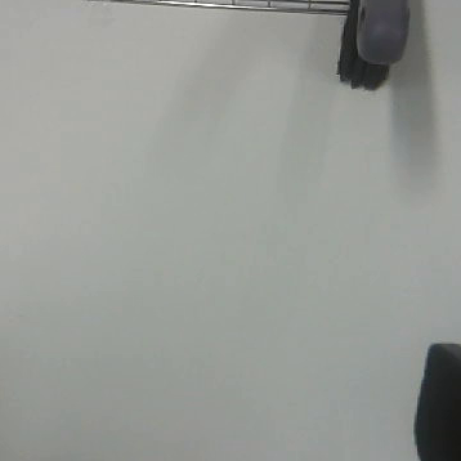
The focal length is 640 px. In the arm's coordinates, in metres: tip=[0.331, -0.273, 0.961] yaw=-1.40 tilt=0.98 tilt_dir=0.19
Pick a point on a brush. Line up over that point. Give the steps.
Brush: at (375, 8)
Spot straight below the gripper: below the picture
Gap right in the picture ~ 0.097 m
Gap up in the picture ~ 0.261 m
Picture right, in the arm's axes = (cos(yaw), sin(yaw)) = (cos(-1.40), sin(-1.40)) = (0.170, -0.985)
Picture up, in the arm's axes = (-sin(yaw), cos(yaw)) = (0.985, 0.170)
Move = gap right * picture right + gap up * picture up = 0.097 * (0.170, -0.985) + 0.261 * (0.985, 0.170) = (0.274, -0.051) m
Goal = tip + move = (0.331, -0.273) + (0.274, -0.051) = (0.605, -0.324) m
Distance to move = sqrt(0.274**2 + (-0.051)**2) = 0.279 m
Lined up before moving (within 0.02 m)? 0.279 >= 0.02, so no
